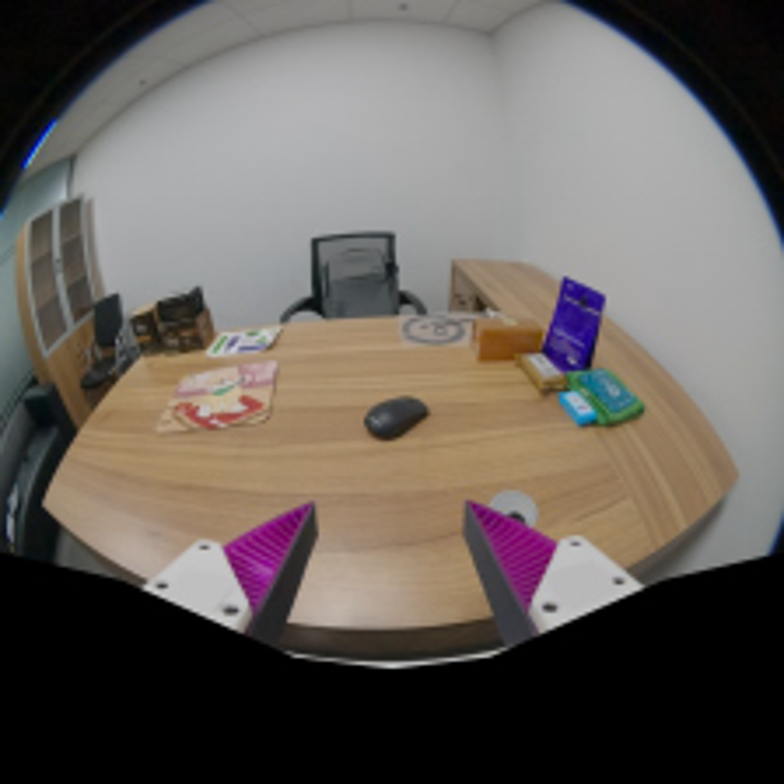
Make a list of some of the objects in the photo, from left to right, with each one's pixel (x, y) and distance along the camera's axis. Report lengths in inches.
1. black mesh office chair: [351, 274]; 51.8 in
2. black computer mouse: [393, 418]; 18.2 in
3. orange cardboard box: [495, 337]; 24.1 in
4. purple pouch bag: [572, 337]; 22.7 in
5. blue small box: [575, 404]; 19.2 in
6. green wipes packet: [614, 404]; 18.5 in

